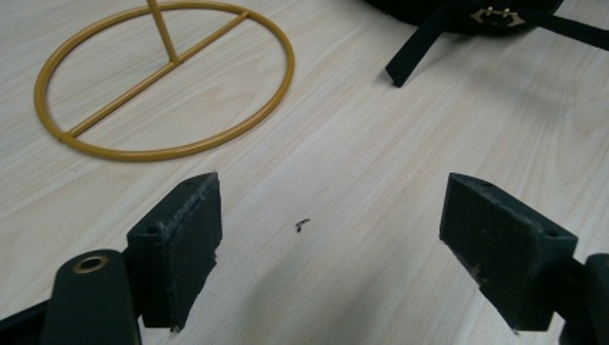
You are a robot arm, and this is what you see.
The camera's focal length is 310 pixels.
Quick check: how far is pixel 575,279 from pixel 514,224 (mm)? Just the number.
14
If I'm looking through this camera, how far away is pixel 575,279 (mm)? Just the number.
62
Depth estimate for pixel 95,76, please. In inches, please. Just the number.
7.9
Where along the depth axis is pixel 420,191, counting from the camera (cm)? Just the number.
15.5
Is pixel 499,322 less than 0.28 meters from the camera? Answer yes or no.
Yes.
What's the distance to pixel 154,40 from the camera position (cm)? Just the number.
22.4
